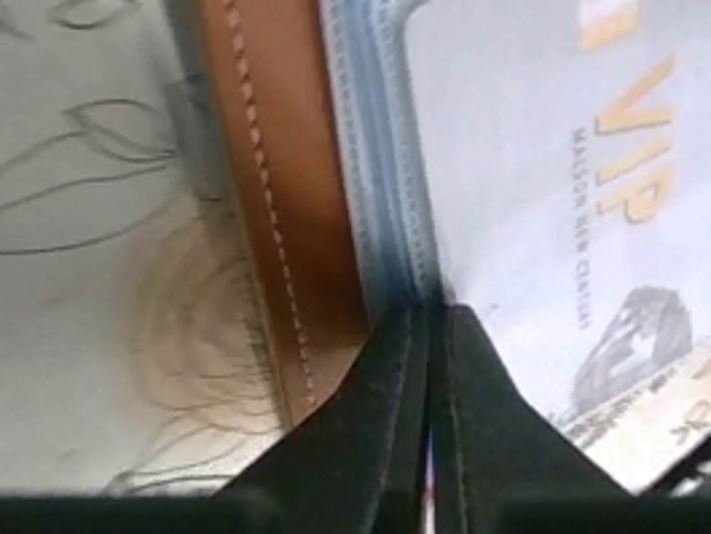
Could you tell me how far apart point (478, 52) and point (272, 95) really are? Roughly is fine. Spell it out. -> One inch.
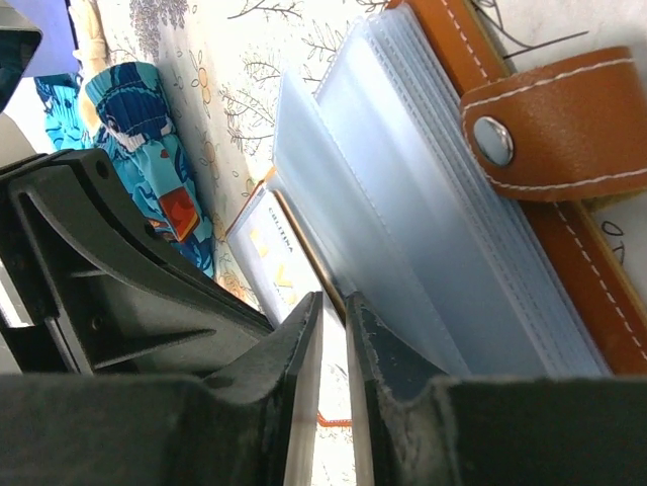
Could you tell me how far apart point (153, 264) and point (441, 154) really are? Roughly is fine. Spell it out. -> Five inches.
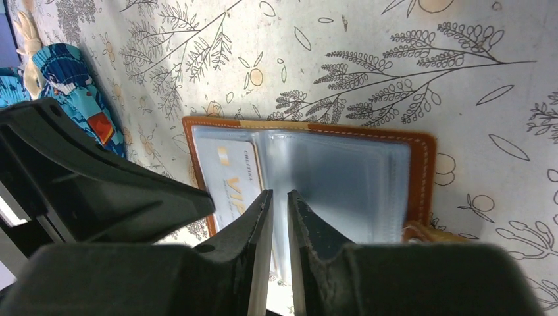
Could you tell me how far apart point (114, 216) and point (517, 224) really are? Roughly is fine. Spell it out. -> Eight inches.
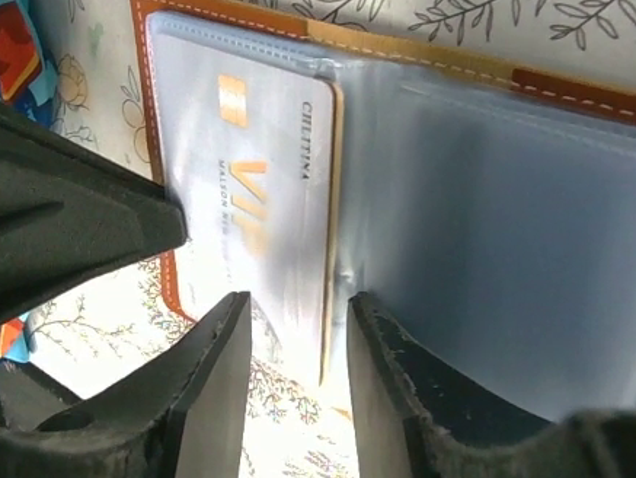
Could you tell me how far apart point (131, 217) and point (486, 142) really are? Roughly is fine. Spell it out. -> Four inches.
